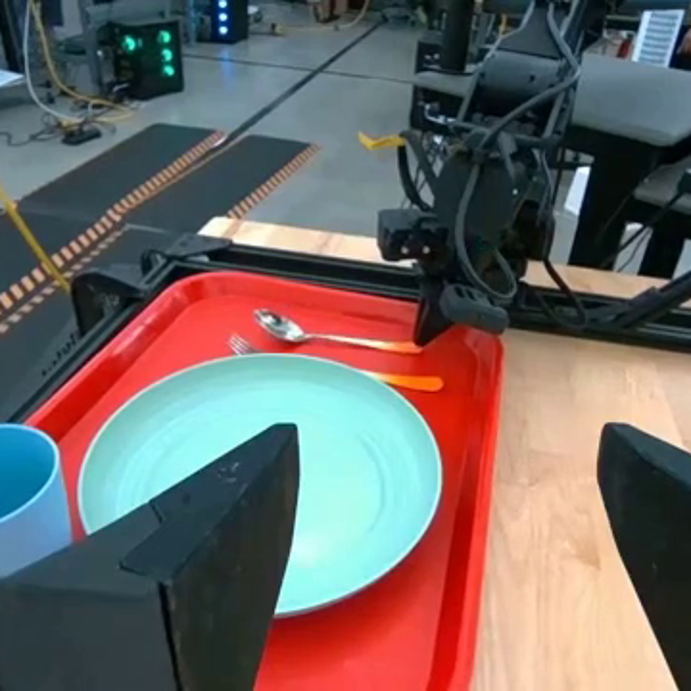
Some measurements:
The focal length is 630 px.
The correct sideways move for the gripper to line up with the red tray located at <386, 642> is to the left.
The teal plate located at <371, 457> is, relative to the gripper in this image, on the left.
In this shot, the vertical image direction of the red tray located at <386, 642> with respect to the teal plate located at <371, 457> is down.
